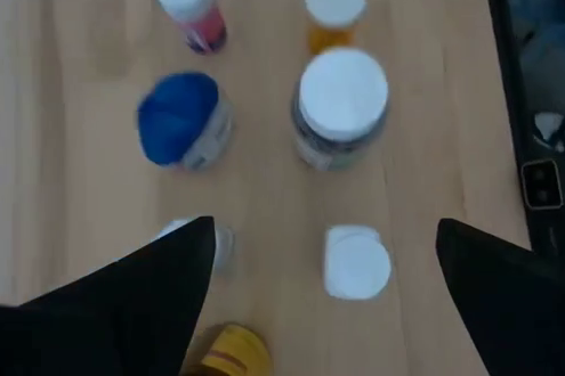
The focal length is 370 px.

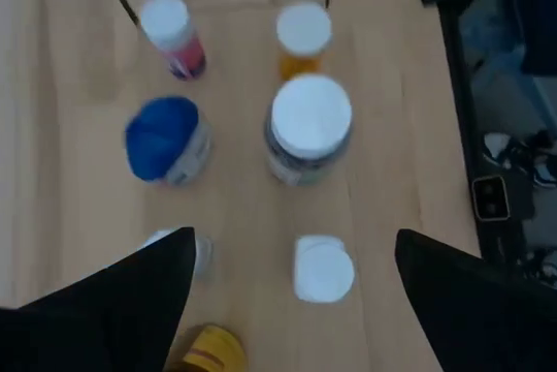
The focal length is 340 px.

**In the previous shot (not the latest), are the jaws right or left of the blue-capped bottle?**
Right.

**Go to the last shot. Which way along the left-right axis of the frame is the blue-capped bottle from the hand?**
Left.

